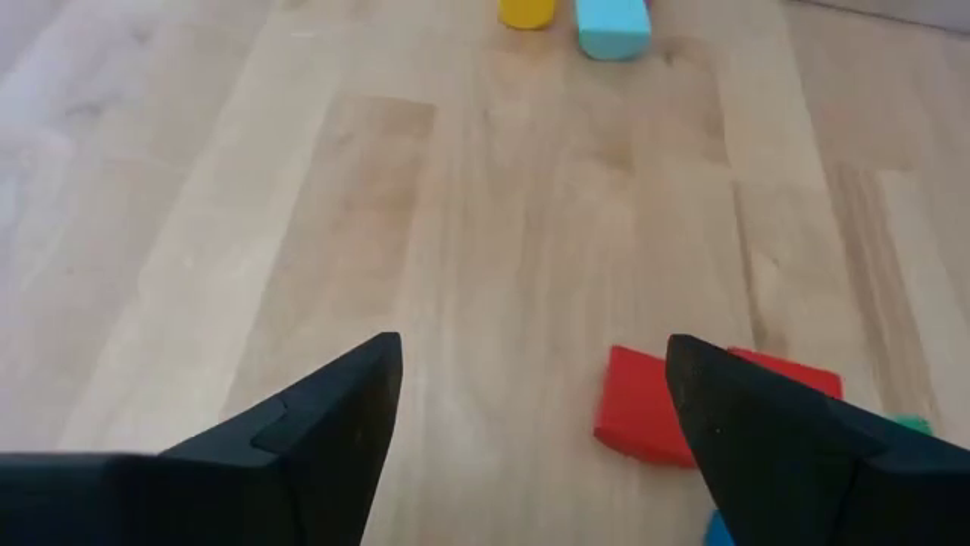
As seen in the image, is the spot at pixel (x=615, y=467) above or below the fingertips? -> below
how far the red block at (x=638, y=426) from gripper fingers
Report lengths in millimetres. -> 61mm
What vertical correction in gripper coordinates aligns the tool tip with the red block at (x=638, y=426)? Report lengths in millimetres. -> down: 40mm
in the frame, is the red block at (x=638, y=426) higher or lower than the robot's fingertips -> lower
